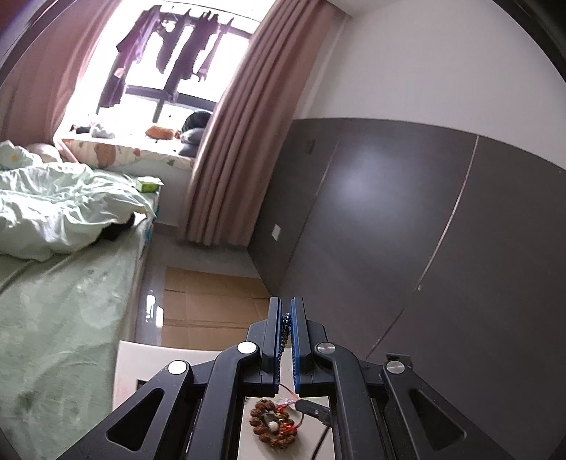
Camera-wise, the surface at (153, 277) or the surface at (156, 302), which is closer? surface at (156, 302)
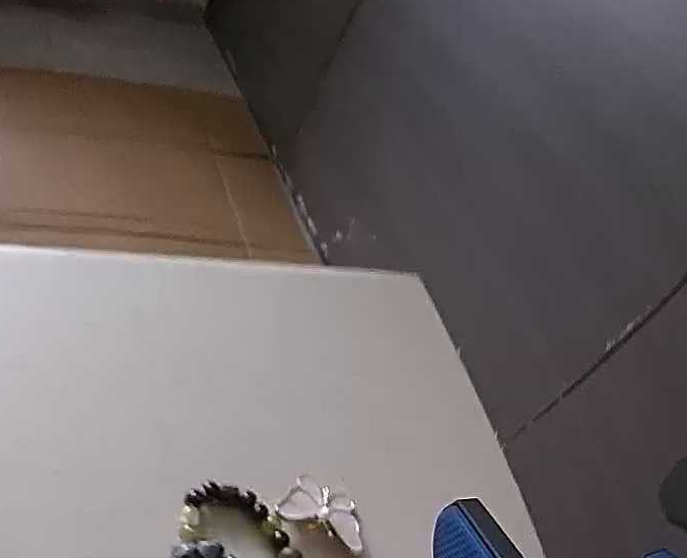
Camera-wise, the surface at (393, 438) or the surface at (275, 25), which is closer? surface at (393, 438)
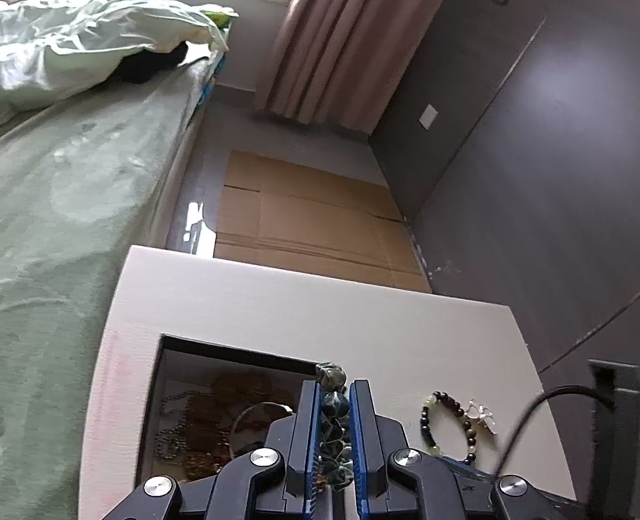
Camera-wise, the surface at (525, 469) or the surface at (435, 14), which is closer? surface at (525, 469)
